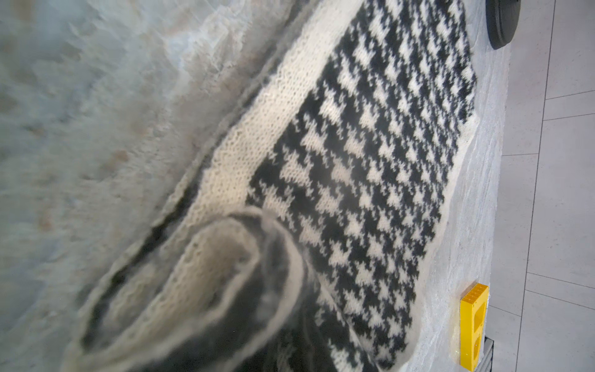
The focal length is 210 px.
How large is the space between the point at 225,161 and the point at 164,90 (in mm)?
33

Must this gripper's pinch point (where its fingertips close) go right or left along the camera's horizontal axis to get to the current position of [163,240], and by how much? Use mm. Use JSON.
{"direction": "left", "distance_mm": 48}

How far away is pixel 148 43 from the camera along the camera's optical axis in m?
0.076

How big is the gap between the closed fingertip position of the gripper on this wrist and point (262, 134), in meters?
0.078

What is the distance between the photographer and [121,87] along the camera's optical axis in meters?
0.073

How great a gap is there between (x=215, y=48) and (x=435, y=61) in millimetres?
209

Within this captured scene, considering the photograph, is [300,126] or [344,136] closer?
[300,126]

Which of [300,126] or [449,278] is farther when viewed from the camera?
[449,278]

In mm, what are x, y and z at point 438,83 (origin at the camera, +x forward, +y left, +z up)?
(204, -146, 101)

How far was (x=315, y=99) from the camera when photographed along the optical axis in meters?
0.115

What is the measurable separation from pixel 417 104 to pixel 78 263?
0.781 ft

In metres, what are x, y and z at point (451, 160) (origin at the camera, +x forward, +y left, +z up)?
(0.246, -0.191, 0.036)

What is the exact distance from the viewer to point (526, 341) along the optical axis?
1.523ft

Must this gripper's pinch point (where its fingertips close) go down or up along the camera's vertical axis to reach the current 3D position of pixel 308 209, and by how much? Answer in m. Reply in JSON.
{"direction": "up", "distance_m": 0.041}

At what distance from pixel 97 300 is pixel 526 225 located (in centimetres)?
71.7

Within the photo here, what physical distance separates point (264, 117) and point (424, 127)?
173 millimetres

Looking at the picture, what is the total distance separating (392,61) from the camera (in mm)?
155

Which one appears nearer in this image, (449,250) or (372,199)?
(372,199)

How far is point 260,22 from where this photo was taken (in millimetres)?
100

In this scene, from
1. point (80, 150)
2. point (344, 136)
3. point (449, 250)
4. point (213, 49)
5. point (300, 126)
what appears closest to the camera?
point (80, 150)

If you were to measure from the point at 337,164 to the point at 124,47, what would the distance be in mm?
111

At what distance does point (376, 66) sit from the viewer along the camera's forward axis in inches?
5.69

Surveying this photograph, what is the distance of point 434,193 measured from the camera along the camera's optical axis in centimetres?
22.6

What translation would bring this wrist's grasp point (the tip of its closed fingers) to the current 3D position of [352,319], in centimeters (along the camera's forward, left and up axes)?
(5.5, -4.5, -3.5)

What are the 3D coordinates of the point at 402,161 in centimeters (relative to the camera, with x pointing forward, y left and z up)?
(18.0, -9.7, 2.5)

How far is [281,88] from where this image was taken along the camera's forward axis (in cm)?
10.2

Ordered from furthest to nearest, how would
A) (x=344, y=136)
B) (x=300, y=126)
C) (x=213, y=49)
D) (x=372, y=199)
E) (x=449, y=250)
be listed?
(x=449, y=250) → (x=372, y=199) → (x=344, y=136) → (x=300, y=126) → (x=213, y=49)
